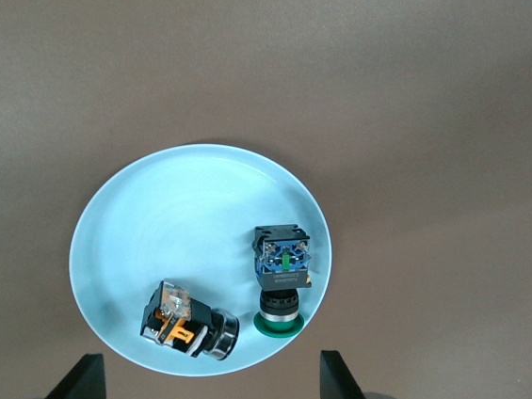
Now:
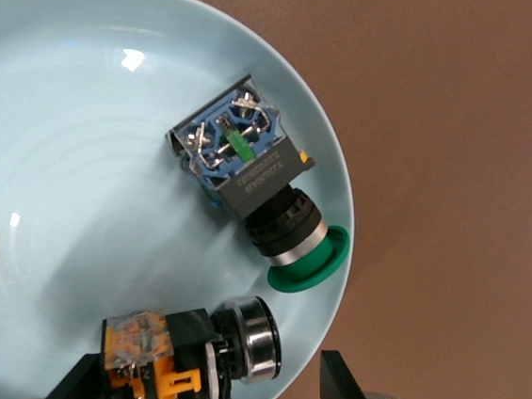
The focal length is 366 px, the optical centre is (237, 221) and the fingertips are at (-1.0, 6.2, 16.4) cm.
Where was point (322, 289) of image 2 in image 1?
[273, 341]
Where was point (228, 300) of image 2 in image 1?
[222, 310]
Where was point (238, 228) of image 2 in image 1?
[256, 285]
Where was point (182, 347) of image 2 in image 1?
[195, 320]
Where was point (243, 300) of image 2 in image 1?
[230, 316]
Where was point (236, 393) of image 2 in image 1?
[200, 356]
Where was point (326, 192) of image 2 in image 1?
[307, 298]
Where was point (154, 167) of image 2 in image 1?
[240, 237]
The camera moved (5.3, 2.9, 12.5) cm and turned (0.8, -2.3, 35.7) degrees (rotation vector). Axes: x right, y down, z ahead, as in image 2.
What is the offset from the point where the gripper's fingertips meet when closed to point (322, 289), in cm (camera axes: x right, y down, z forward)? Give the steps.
In image 1: (273, 341)
Lens distortion: small
Corrected for the turn = (273, 341) rotated by (-0.8, 2.3, -35.7) degrees = (353, 299)
Shift in x = 353 - 322 = 31 px
Pixels from centre = 353 - 237 = 116 px
Depth = (focal length * move right - pixels from centre * move ahead) / shift = (366 * 5.3 - 116 * 12.5) / 31 = (1939.8 - 1450) / 31 = 489.8 / 31 = 15.8 cm
Right of the camera = (x - centre x) * depth / focal length = (322 - 237) * 15.8 / 366 = 3.7 cm
Down from the camera = (y - centre y) * depth / focal length = (289 - 221) * 15.8 / 366 = 2.9 cm
From the fingertips = (right, down, depth) - fingertips = (3.7, 2.9, 15.8) - (-1.0, 6.2, 16.4) = (4.7, -3.3, -0.6) cm
Would the fingertips close on that exact spot? no
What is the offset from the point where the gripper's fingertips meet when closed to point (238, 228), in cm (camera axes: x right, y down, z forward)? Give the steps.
In image 1: (256, 285)
Lens distortion: small
Corrected for the turn = (256, 285) rotated by (-0.8, 2.3, -35.7) degrees = (306, 263)
Shift in x = 306 - 238 = 68 px
Pixels from centre = 306 - 237 = 69 px
Depth = (focal length * move right - pixels from centre * move ahead) / shift = (366 * 5.3 - 69 * 12.5) / 68 = (1939.8 - 862.5) / 68 = 1077.3 / 68 = 15.8 cm
Right of the camera = (x - centre x) * depth / focal length = (238 - 237) * 15.8 / 366 = 0.0 cm
Down from the camera = (y - centre y) * depth / focal length = (228 - 221) * 15.8 / 366 = 0.3 cm
From the fingertips = (right, down, depth) - fingertips = (0.0, 0.3, 15.8) - (-1.0, 6.2, 16.4) = (1.0, -5.9, -0.6) cm
Would the fingertips close on that exact spot? no
